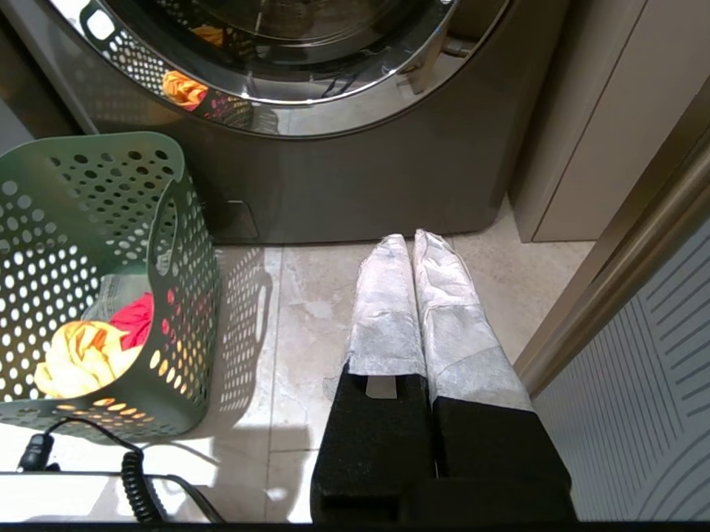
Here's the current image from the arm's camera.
- From where this photo was taken, how far away is the surface at 140,342?
a. 127.6 centimetres
b. 224.5 centimetres
c. 72.5 centimetres
d. 395.0 centimetres
- c
- What depth would a depth sensor at the camera report for the green laundry basket near 43,221?
a. 74.8 centimetres
b. 15.5 centimetres
c. 34.0 centimetres
- a
- What's the distance from my viewpoint to the surface at 88,87?
a. 128.7 centimetres
b. 64.4 centimetres
c. 91.0 centimetres
- b
- Please tell me the depth of the surface at 46,365 as seen from the camera.
a. 72.4 centimetres
b. 105.8 centimetres
c. 154.5 centimetres
- a
- How far from the camera would you say the surface at 576,423 is?
a. 25.2 centimetres
b. 37.6 centimetres
c. 56.0 centimetres
d. 83.5 centimetres
- c
- The surface at 247,57 is less than 40 centimetres from camera, true?
a. No
b. Yes
- a
- What depth does the camera see the surface at 254,354 at?
a. 84.2 centimetres
b. 125.7 centimetres
- a
